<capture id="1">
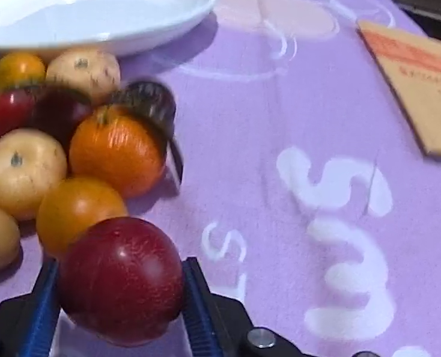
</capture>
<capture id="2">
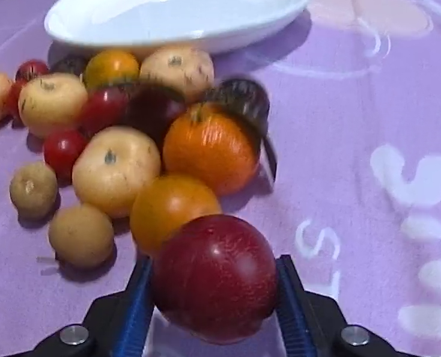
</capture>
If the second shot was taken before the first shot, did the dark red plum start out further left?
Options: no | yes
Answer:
no
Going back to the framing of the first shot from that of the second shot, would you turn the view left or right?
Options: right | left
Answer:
right
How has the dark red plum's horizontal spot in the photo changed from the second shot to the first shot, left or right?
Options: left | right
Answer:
left
